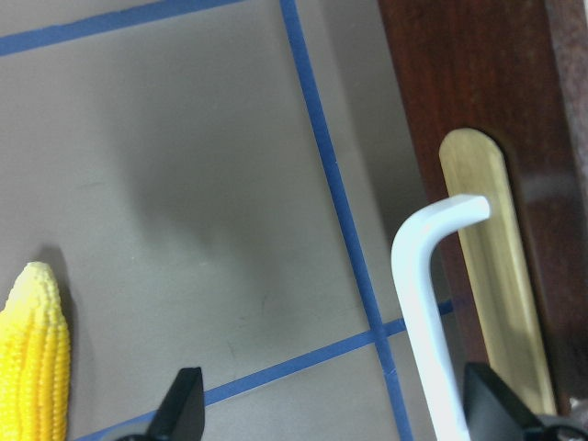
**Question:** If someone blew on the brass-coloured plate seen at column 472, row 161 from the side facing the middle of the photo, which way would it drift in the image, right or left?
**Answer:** Right

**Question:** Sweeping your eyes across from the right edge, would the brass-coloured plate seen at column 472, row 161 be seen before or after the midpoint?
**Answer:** Before

